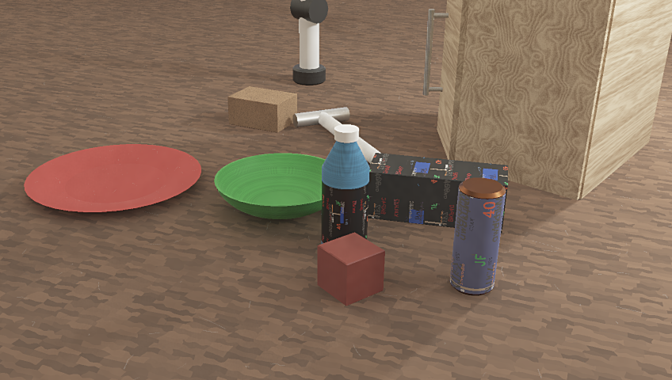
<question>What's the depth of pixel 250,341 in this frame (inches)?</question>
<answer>30.1 inches</answer>
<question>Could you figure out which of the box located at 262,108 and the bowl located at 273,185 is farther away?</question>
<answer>The box</answer>
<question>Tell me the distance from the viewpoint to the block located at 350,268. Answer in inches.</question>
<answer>31.9 inches</answer>
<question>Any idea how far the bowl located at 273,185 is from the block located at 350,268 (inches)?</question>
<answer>13.4 inches</answer>
